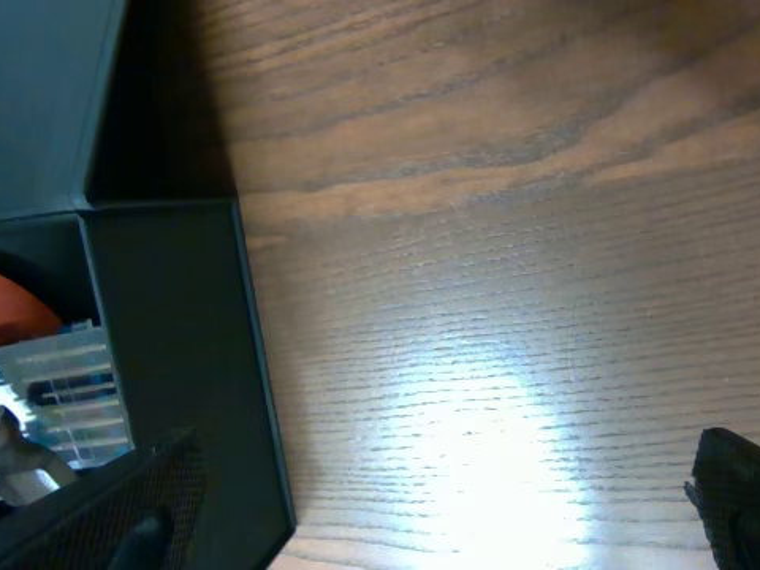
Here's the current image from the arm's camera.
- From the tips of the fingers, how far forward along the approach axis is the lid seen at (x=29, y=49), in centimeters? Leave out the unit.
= 15.2
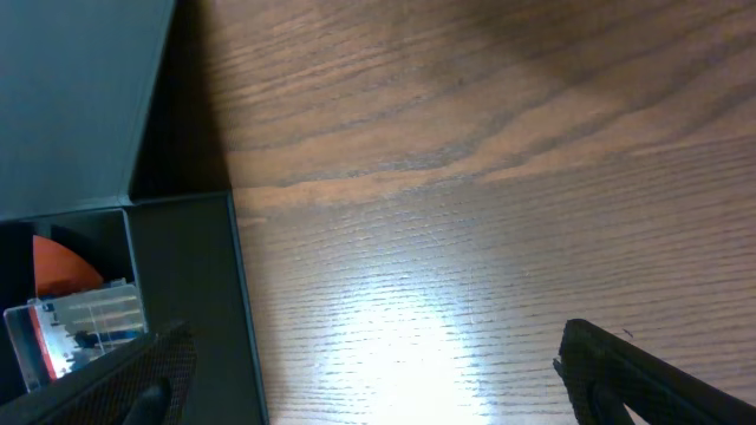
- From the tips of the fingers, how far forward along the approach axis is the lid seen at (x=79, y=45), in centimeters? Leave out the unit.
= 19.5
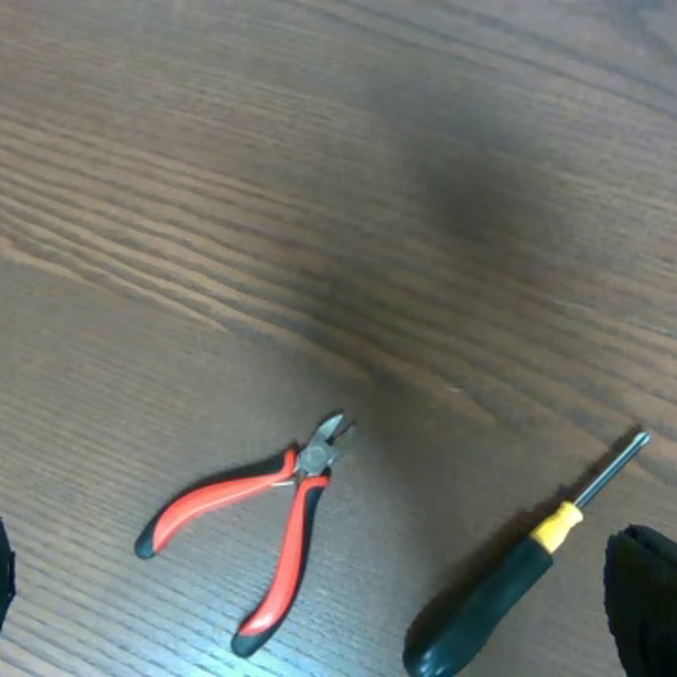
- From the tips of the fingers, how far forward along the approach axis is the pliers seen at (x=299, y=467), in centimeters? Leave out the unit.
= 15.4
